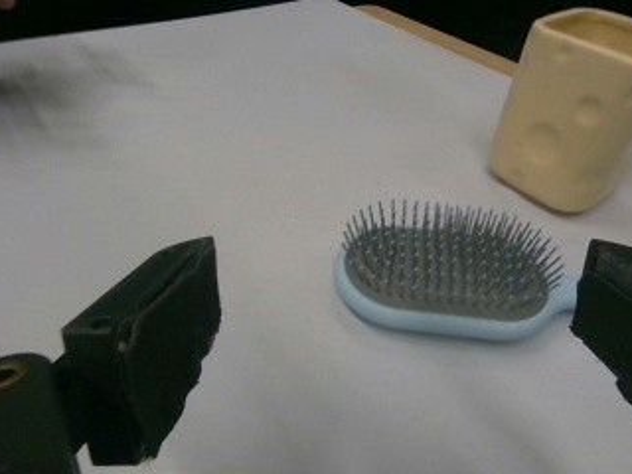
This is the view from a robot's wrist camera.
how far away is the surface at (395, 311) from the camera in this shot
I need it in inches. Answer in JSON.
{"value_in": 8.3}
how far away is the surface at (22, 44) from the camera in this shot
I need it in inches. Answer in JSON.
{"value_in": 18.7}
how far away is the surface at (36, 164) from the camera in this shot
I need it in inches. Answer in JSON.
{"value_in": 12.6}
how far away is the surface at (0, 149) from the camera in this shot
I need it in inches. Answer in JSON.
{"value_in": 13.1}
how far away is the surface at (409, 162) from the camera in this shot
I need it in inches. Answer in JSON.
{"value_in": 13.1}
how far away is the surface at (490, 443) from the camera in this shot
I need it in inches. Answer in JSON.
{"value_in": 7.0}
